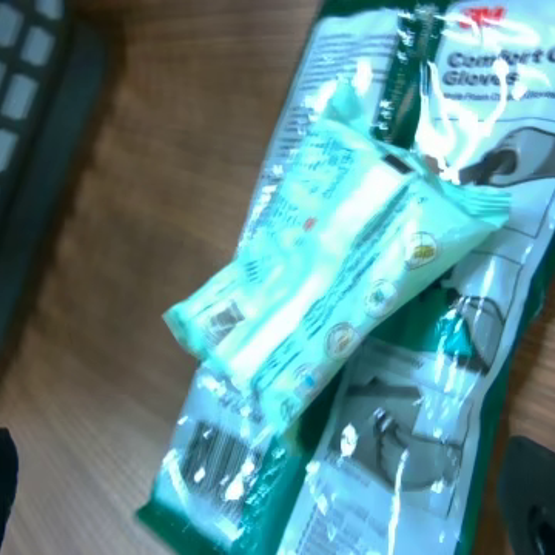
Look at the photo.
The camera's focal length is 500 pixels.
Along the gripper's pointing direction, how far is the fingertip plane from the package @ [500, 87]? Round it.
=> That'd be 4 inches.
Is the gripper to the left of the package @ [500, 87] in the image? Answer yes or no.
=> Yes.
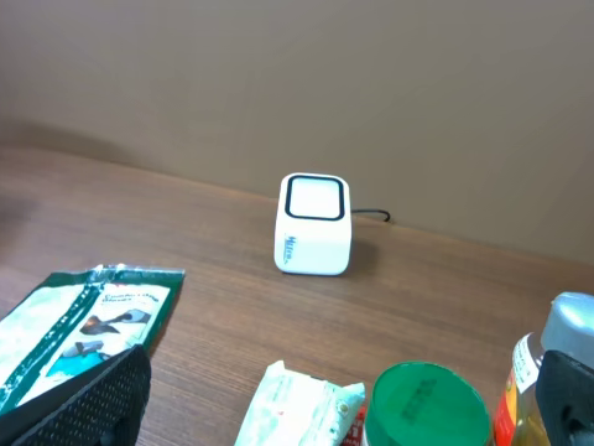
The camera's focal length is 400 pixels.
Along the gripper's pointing direction, how far is the fingertip plane from the package @ [93, 311]? Round it.
=> That'd be 9 inches.
Is the gripper to the left of the package @ [93, 311] in the image? Answer yes or no.
=> No.
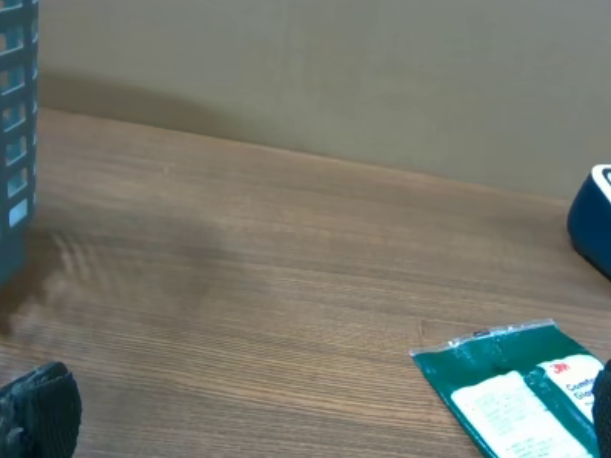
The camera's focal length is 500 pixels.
Along the gripper's pointing direction, how far is the fingertip plane from the package @ [511, 374]? Round it.
=> That'd be 7 inches.
Is the gripper to the left of the package @ [511, 374] in the image? Answer yes or no.
=> Yes.
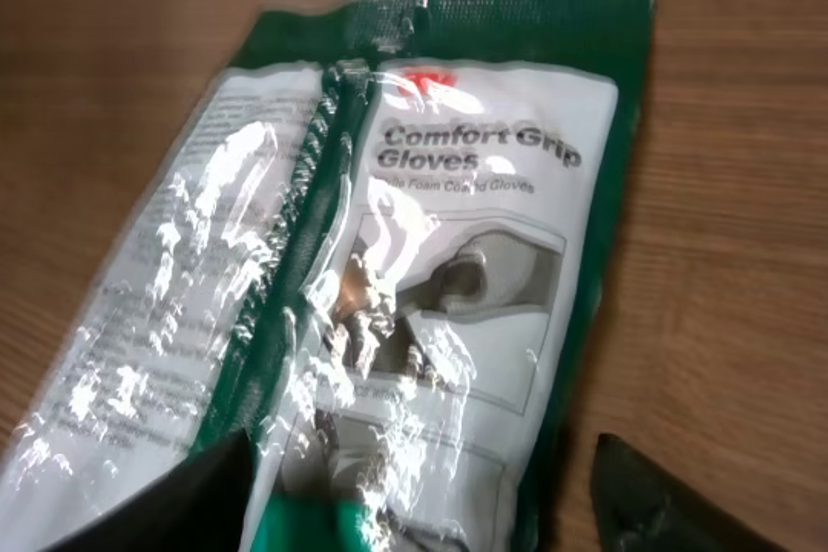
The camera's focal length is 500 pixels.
Along the gripper's pointing direction, how far is the fingertip plane from the package @ [342, 304]? Round it.
=> That'd be 1 inch.
Is the gripper to the left of the package @ [342, 304] in the image? Answer yes or no.
=> No.
